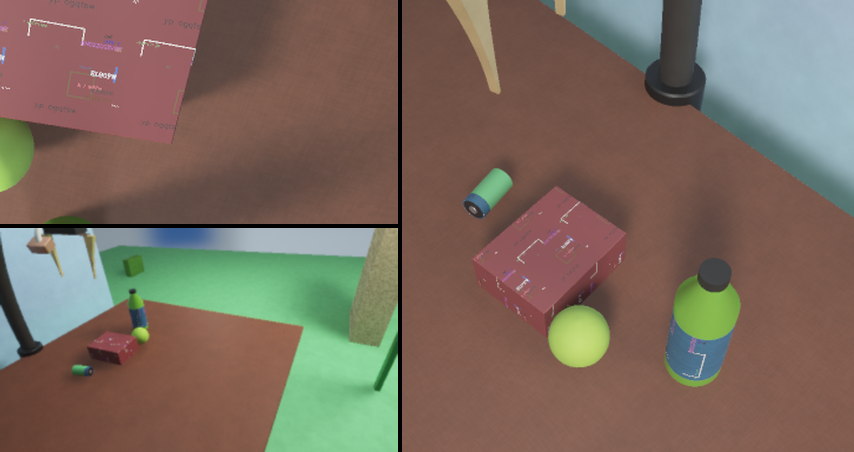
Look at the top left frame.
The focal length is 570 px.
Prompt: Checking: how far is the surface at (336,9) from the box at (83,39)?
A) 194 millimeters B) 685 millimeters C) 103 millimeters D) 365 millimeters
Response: A

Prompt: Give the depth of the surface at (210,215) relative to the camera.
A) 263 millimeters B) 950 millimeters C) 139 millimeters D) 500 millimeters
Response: D

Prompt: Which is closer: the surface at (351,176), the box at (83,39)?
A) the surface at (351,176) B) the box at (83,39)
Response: B

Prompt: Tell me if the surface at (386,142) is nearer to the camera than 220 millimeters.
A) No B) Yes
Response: A

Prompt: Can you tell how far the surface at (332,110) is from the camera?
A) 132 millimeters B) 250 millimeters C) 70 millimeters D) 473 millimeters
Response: D

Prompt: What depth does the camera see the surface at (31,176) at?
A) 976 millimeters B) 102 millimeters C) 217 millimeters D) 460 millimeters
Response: D

